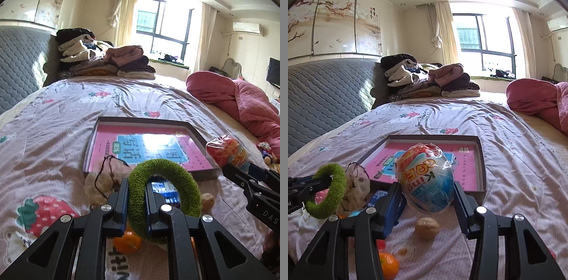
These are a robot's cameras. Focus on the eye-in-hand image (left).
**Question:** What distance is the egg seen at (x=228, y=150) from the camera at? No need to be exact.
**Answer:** roughly 6 inches

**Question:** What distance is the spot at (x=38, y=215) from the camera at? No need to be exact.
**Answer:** roughly 5 inches

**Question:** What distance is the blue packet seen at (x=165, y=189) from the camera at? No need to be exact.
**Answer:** roughly 8 inches

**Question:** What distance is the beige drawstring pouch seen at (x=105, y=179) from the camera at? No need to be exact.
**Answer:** roughly 7 inches

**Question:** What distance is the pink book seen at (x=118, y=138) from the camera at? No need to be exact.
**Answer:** roughly 14 inches

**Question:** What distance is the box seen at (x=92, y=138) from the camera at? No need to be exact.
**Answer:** roughly 12 inches

